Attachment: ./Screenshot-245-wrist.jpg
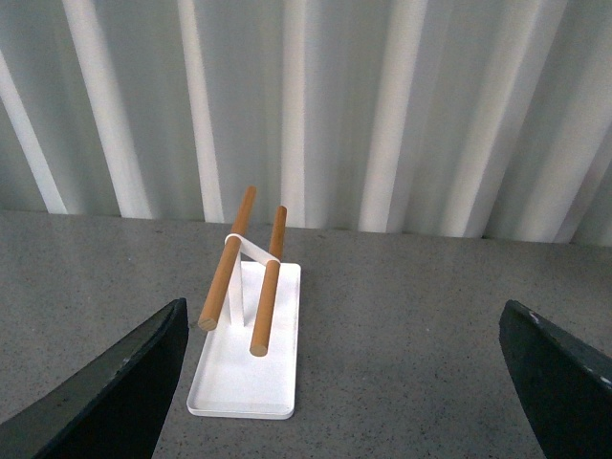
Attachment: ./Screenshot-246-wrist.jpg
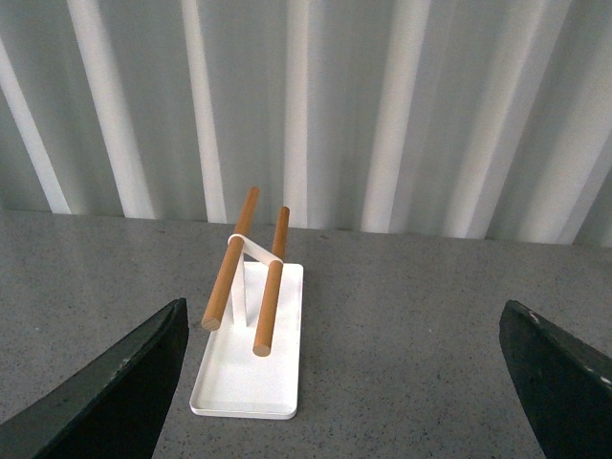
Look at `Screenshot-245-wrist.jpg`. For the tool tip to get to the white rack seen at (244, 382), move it 7.5 cm left, 27.5 cm down and 19.9 cm forward.
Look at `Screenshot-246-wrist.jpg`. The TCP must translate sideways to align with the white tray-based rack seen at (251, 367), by 7.1 cm left.
